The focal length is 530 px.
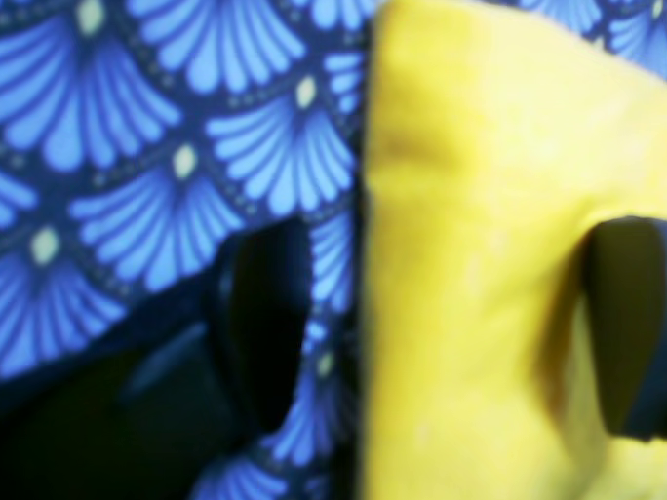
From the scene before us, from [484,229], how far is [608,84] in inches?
2.09

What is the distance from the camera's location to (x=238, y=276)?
0.083 meters

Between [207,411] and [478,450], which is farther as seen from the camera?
[478,450]

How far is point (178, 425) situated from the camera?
0.260ft

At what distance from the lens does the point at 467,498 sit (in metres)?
0.113

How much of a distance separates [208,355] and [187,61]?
57 millimetres

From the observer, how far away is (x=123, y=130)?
107mm

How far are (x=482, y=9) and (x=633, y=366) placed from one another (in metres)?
0.077

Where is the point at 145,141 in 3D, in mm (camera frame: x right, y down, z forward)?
(-33, -20, 108)

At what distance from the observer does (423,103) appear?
0.109 m

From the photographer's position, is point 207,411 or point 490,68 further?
point 490,68

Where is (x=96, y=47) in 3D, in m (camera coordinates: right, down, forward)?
(-0.039, -0.034, 0.103)

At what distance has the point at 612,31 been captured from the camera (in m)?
0.141

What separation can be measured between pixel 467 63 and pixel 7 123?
0.267 ft

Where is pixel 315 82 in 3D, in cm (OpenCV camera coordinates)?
(-0.3, -3.5, 11.6)

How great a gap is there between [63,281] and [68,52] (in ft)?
0.130

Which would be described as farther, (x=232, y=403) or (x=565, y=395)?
(x=565, y=395)

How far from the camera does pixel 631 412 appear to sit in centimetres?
7.7

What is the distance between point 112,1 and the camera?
0.337 feet

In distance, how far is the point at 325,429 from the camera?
0.434ft

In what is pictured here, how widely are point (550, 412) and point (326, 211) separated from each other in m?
0.071
